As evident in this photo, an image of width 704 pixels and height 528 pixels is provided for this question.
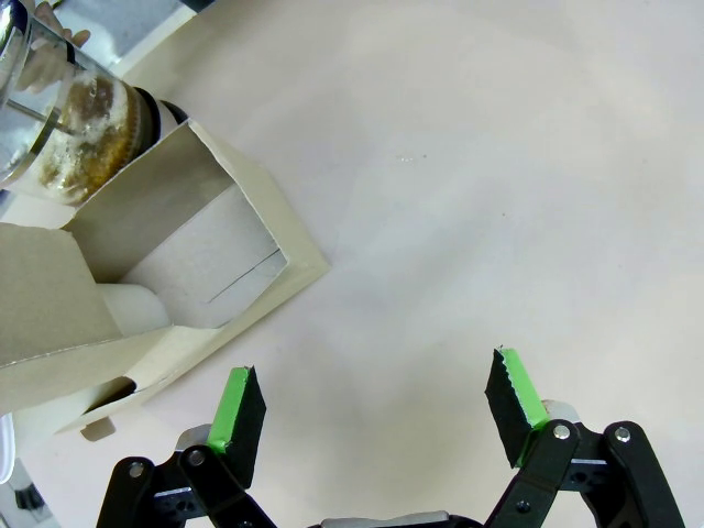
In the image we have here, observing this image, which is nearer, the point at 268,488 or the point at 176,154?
the point at 176,154

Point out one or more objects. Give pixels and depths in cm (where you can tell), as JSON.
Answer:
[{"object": "glass press jug", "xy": [61, 122]}, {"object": "brown cardboard carrier", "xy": [166, 265], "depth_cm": 26.2}]

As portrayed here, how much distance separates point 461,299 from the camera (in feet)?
0.762

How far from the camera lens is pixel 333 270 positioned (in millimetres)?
245

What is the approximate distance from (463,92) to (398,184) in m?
0.078

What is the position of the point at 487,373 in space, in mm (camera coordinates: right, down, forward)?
(83, 63, 228)

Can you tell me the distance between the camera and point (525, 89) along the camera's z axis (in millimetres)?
232

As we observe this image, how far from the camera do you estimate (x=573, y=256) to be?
0.731 ft

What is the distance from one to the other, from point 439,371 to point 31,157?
262 millimetres

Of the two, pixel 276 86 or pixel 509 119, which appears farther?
pixel 276 86

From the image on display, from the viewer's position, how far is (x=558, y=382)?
220 mm

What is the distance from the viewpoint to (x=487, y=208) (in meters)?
0.232

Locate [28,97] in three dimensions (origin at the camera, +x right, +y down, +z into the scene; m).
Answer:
(-0.160, -0.085, 0.136)

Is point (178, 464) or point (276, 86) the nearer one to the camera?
point (178, 464)

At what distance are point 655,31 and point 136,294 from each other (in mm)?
453

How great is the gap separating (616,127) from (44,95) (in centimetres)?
34.7

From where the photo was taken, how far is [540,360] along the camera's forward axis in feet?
0.731

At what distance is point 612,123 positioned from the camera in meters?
0.221
